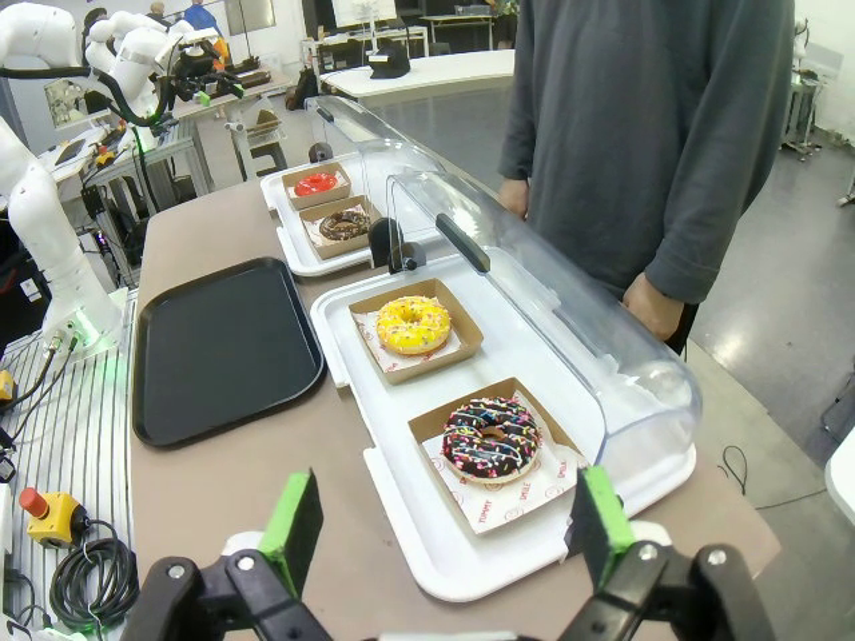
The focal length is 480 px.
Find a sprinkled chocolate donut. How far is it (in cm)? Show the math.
Location: (490, 440)
Opposite edges: (444, 440), (539, 440)
Size in the image = 539 - 444 = 95 px
Real size ≈ 9.1 cm
Distance = focal length * real size / size in the image = 480 * 9.1 / 95 = 46.0 cm
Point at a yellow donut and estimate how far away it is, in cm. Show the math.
Location: (414, 323)
Opposite edges: (377, 325), (449, 325)
Size in the image = 449 - 377 = 72 px
Real size ≈ 8.9 cm
Distance = focal length * real size / size in the image = 480 * 8.9 / 72 = 59.3 cm
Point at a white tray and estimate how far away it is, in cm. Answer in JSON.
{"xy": [458, 564], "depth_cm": 38.3}
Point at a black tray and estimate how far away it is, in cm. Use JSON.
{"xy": [227, 343], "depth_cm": 64.0}
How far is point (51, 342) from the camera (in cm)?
79.3
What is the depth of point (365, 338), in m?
0.608
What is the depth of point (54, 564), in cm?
50.2
